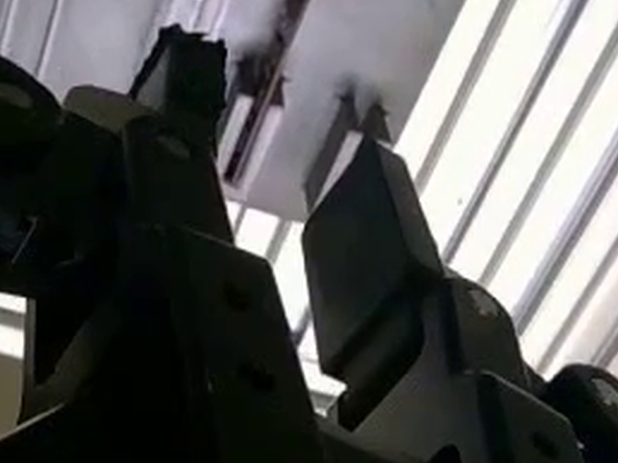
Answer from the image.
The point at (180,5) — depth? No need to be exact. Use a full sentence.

The point at (180,5) has a depth from the camera of 11 inches.

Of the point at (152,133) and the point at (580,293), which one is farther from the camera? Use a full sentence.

Comparing the point at (580,293) with the point at (152,133), the object at greater depth is the point at (580,293).

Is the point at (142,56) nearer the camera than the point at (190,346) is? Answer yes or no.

no

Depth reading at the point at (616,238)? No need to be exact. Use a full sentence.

The camera sees the point at (616,238) at a depth of 14 inches.

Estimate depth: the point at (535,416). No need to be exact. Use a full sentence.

The range from the camera to the point at (535,416) is 4 inches.

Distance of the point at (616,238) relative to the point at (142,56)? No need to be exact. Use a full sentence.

A string stretched from the point at (142,56) to the point at (616,238) would measure 7 inches.

